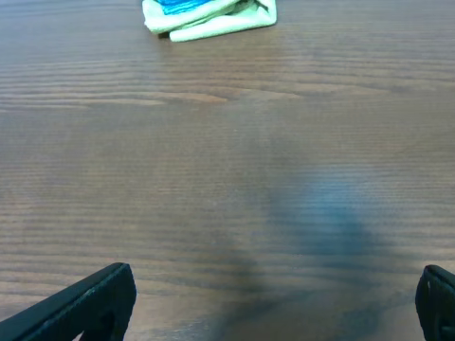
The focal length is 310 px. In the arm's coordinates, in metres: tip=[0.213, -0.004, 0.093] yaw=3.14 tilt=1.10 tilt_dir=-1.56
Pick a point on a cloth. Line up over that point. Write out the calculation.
Cloth: pixel (195, 19)
Going straight down, the gripper lands at: (275, 337)
Offset right in the image: about -0.091 m
Offset up in the image: about 0.318 m
Image right, in the arm's axes = (cos(yaw), sin(yaw)) = (cos(3.14), sin(3.14)) = (-1.000, 0.002)
Image up, in the arm's axes = (-sin(yaw), cos(yaw)) = (-0.002, -1.000)
Move = offset right * image right + offset up * image up = -0.091 * (-1.000, 0.002) + 0.318 * (-0.002, -1.000) = (0.090, -0.318) m
New position = tip + move = (0.213, -0.004) + (0.090, -0.318) = (0.303, -0.322) m
Length of the move = sqrt(0.090^2 + (-0.318)^2) = 0.330 m
Lined up before moving (within 0.02 m)? 0.330 >= 0.02, so no
